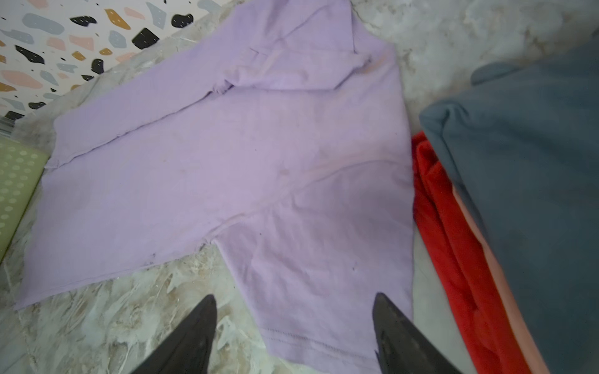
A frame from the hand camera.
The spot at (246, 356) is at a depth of 203 mm.
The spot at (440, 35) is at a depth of 232 mm.
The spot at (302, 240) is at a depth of 218 mm.
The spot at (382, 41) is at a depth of 254 mm.
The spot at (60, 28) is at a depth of 421 mm.
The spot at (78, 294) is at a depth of 307 mm.
